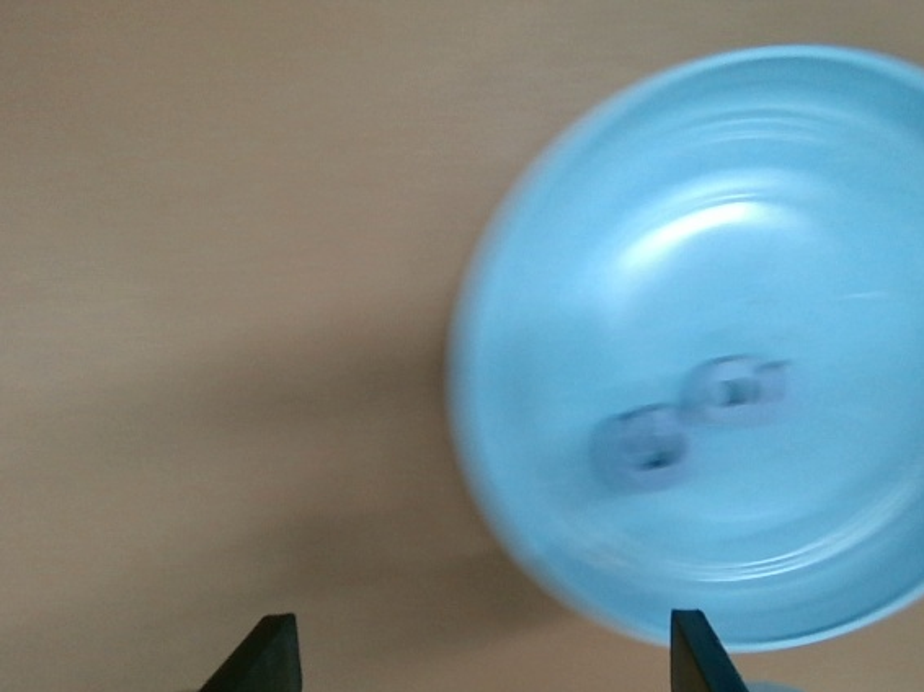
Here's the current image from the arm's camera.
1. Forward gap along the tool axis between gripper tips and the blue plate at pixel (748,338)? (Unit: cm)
In the pointing direction, the distance still to close between the jaws and the blue plate at pixel (748,338) is 6.2 cm.
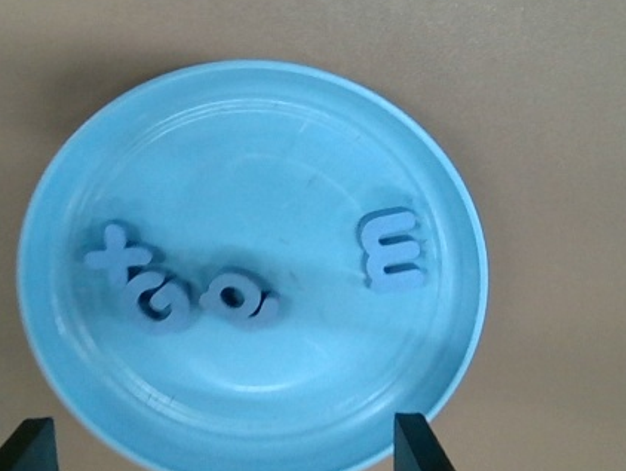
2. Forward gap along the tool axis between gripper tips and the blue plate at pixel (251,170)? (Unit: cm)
In the pointing direction, the distance still to close between the jaws and the blue plate at pixel (251,170) is 9.0 cm.
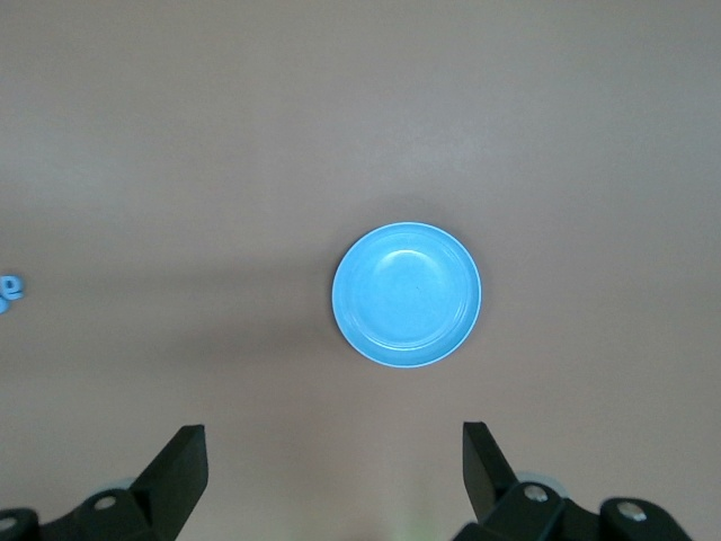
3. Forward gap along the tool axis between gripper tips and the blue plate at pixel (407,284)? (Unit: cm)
In the pointing direction, the distance still to close between the jaws and the blue plate at pixel (407,284) is 43.3 cm.
